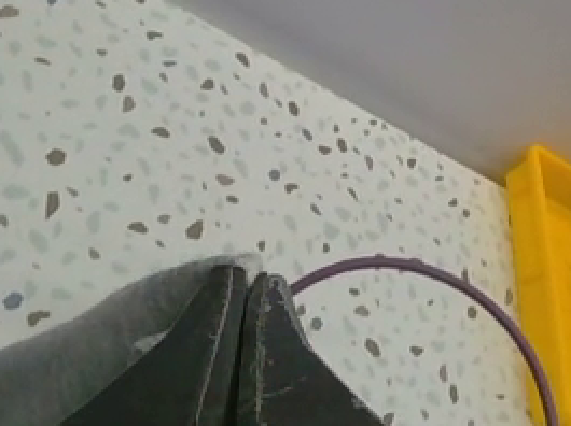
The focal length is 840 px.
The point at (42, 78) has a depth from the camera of 729mm.
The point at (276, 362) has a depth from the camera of 102mm.
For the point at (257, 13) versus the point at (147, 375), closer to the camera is the point at (147, 375).
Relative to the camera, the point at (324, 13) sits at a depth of 922mm.
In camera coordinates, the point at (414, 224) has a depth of 962mm.
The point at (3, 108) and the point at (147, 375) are 642mm apart.
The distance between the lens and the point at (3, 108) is 693mm.
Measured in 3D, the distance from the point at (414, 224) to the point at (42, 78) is 448mm.
